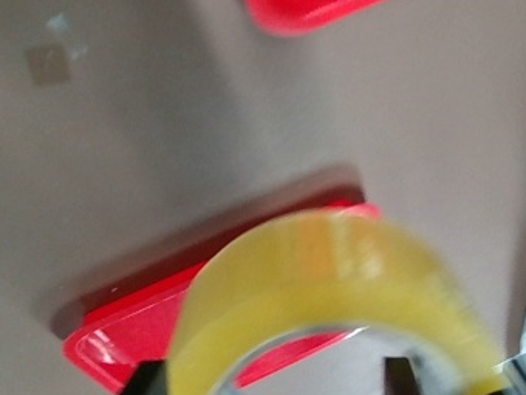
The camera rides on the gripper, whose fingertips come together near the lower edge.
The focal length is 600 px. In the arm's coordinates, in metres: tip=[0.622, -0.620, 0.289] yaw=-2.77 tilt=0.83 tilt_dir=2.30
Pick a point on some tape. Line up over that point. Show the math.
Tape: pixel (307, 273)
Where the gripper would land: (260, 342)
Offset right in the image ≈ 0.018 m
Offset up in the image ≈ 0.013 m
Image right, in the arm's axes = (cos(yaw), sin(yaw)) = (cos(-2.77), sin(-2.77)) = (-0.932, -0.363)
Image up, in the arm's axes = (-sin(yaw), cos(yaw)) = (0.363, -0.932)
Move = offset right × image right + offset up × image up = 0.018 × (-0.932, -0.363) + 0.013 × (0.363, -0.932) = (-0.012, -0.019) m
Target = tip + move = (0.622, -0.620) + (-0.012, -0.019) = (0.610, -0.639) m
Length of the move = √((-0.012)² + (-0.019)²) = 0.022 m
Already lined up (within 0.02 m)? 0.022 ≥ 0.02, so no
